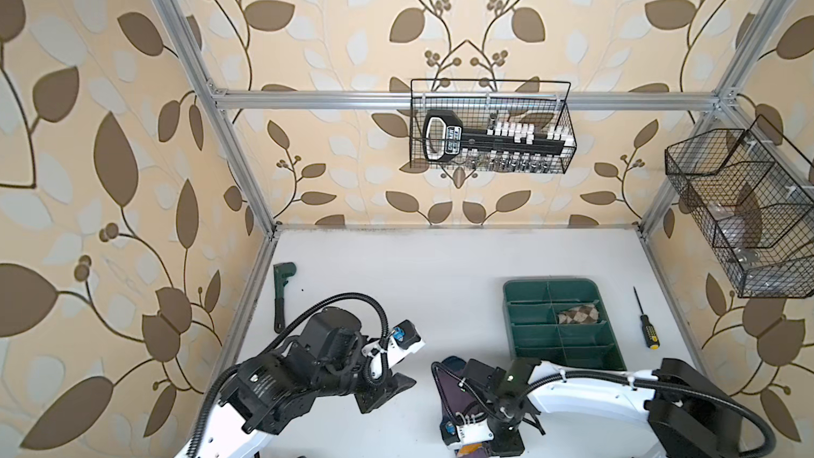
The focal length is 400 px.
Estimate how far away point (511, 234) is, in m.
1.211
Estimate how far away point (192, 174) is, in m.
0.887
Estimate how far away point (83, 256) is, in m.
0.616
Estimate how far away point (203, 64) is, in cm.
88.8
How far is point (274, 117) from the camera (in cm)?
98.6
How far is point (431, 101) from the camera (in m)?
0.919
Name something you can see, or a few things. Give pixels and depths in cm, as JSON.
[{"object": "black socket set holder", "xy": [501, 147], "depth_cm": 84.6}, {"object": "green pipe wrench black handle", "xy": [281, 270], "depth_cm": 110.1}]
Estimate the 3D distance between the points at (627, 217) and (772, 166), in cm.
48.1
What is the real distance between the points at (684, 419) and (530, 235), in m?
0.821
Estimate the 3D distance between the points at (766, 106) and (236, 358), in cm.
131.0
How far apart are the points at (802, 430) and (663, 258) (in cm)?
57.5
